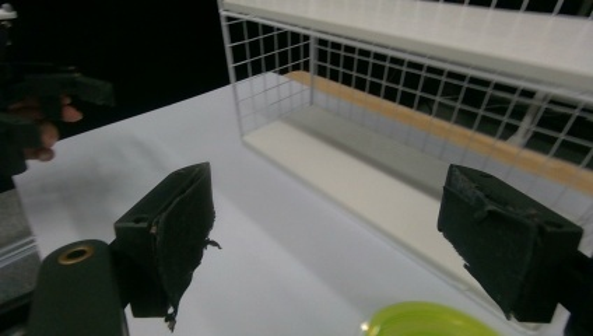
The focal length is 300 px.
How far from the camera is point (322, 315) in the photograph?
259 millimetres

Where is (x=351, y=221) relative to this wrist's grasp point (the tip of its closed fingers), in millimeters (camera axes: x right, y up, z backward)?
(54, -51, -229)

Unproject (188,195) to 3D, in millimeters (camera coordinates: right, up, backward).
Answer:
(-28, -7, -79)

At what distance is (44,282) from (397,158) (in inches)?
15.61

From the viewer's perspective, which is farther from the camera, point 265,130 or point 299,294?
point 265,130

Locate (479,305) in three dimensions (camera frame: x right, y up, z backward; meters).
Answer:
(0.159, -0.118, -0.260)

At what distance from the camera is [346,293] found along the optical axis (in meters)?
0.275

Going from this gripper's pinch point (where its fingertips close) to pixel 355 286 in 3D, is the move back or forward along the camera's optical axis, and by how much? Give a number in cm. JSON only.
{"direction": "forward", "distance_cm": 16.7}

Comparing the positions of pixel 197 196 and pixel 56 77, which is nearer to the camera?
pixel 197 196

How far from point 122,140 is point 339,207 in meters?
0.367

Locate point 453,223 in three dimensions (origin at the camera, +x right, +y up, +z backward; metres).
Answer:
(0.044, -0.015, -0.083)

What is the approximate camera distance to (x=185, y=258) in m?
0.077

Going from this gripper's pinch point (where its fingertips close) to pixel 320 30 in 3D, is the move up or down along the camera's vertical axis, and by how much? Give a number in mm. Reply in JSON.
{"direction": "up", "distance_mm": 144}

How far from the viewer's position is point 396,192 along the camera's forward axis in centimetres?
35.5

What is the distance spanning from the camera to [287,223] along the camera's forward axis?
13.51 inches

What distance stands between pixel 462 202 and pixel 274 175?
337mm

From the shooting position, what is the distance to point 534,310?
6.2cm

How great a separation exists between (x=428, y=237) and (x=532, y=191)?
0.161 meters

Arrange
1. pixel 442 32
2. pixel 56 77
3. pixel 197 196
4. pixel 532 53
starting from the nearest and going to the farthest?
pixel 197 196, pixel 532 53, pixel 442 32, pixel 56 77

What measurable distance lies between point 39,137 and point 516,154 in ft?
1.874

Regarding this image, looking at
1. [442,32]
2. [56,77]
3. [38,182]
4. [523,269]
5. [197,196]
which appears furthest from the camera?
[38,182]

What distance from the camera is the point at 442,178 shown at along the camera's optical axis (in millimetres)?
371

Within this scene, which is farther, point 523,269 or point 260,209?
point 260,209

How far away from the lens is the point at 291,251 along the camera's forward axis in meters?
0.312

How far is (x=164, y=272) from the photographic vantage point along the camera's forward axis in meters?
0.068

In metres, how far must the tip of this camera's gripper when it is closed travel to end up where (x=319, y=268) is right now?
0.204

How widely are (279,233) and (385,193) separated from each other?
0.131m
